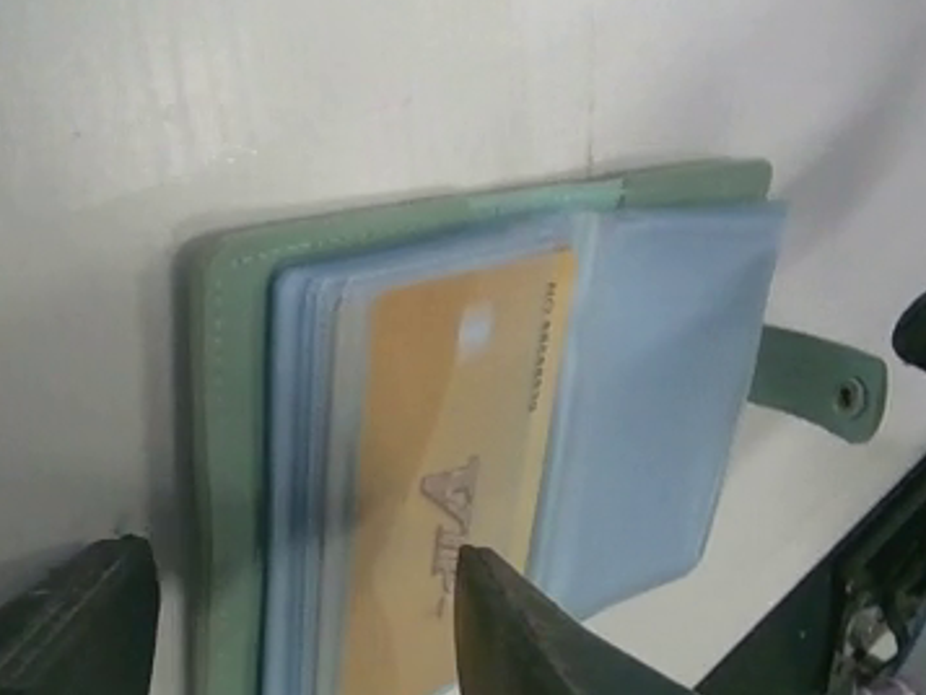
Operator: The gold credit card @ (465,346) is on the left or the right of the end effector?
Robot: right
Operator: What's the along-axis gap between the gripper tips and the gold credit card?
Robot: 40 mm
